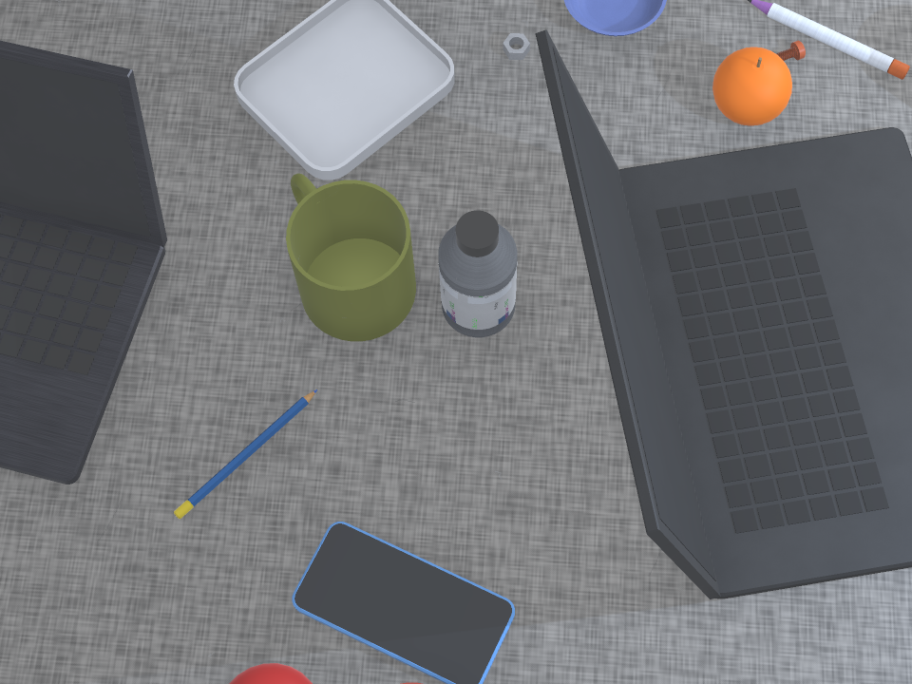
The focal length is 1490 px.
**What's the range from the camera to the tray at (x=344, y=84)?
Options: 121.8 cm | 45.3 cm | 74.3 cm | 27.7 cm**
121.8 cm

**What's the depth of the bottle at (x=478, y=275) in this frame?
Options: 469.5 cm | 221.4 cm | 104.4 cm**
104.4 cm

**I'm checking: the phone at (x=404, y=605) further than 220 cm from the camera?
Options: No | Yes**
No

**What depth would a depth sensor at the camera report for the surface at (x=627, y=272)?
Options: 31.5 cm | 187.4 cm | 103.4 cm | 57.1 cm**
103.4 cm

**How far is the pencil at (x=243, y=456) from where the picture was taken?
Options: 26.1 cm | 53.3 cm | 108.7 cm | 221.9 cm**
108.7 cm

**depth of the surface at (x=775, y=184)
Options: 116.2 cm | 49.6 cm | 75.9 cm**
116.2 cm

